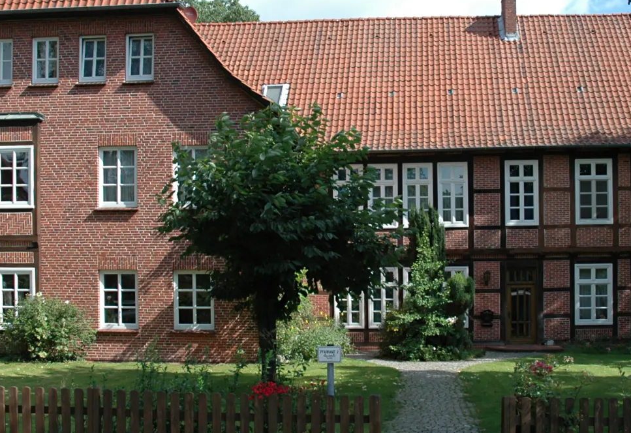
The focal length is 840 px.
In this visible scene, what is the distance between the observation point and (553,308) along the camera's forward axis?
2516 cm

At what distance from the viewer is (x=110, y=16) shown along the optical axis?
21.3 meters

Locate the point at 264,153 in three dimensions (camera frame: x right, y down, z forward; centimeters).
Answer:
(-70, -87, 1156)

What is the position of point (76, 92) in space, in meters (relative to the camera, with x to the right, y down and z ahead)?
(-6.10, -3.18, 21.62)

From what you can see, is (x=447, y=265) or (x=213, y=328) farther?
(x=447, y=265)

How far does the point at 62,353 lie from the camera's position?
21.2 metres

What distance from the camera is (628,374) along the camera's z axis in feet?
59.8

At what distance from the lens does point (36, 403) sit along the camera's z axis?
9.73m

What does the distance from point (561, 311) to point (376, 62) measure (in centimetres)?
988

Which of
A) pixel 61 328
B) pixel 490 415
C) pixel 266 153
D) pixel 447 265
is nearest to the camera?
pixel 266 153

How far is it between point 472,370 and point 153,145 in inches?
378

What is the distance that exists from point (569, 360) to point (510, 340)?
644 inches

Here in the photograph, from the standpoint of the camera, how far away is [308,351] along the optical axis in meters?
20.0

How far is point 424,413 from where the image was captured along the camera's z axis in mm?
14404

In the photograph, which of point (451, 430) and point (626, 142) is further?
point (626, 142)

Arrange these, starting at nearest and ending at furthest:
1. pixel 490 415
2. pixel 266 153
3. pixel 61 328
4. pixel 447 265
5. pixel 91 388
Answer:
pixel 91 388, pixel 266 153, pixel 490 415, pixel 61 328, pixel 447 265

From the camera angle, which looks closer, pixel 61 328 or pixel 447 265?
pixel 61 328

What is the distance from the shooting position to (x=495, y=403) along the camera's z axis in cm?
1504

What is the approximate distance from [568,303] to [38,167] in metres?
15.5

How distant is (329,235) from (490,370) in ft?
32.9

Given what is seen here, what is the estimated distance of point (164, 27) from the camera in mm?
21182

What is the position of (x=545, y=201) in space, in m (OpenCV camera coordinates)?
(6.88, -0.46, 24.90)

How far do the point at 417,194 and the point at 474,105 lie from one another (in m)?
3.35
